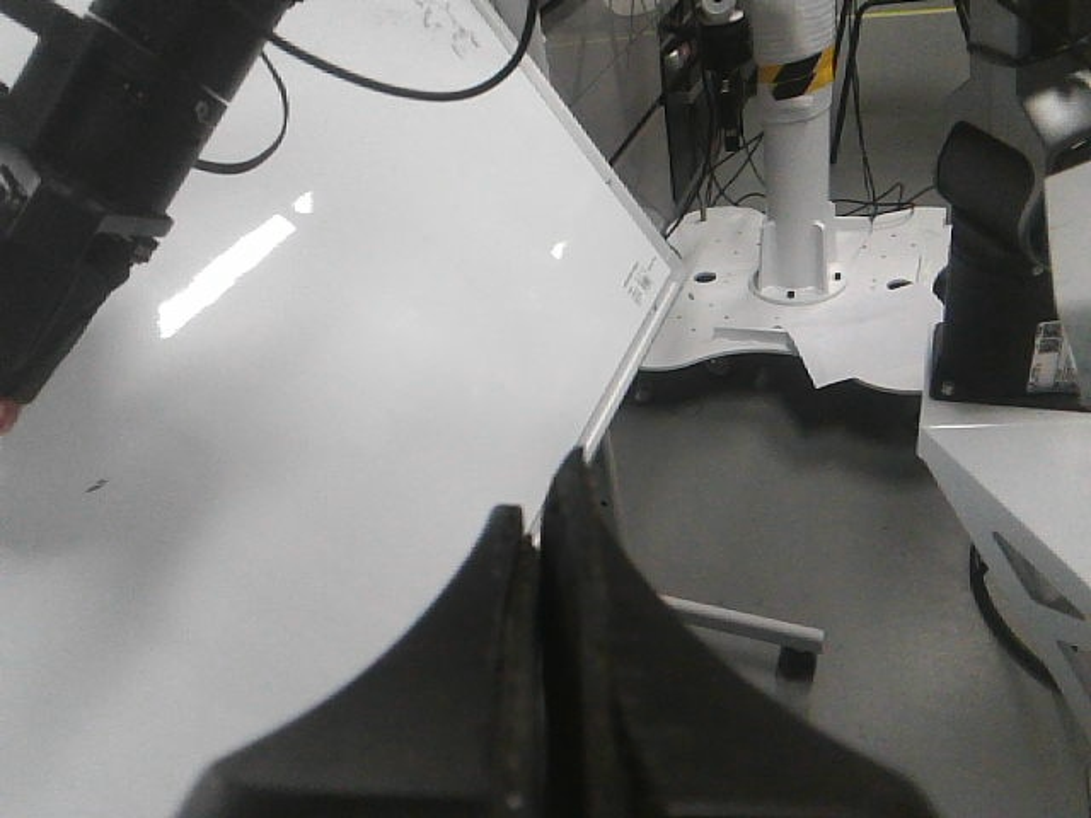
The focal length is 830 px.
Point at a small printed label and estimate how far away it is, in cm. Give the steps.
Pixel: (1050, 365)
Edges: (1053, 321), (1053, 391)
Span in the image = 391 - 321 = 70 px
Physical span: about 4.1 cm
Depth = focal length * physical span / span in the image = 830 * 4.1 / 70 = 48.6 cm
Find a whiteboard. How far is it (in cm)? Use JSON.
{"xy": [377, 328], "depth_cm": 53.7}
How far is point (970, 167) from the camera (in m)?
0.46
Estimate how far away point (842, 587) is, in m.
1.37
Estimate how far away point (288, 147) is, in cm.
53.8
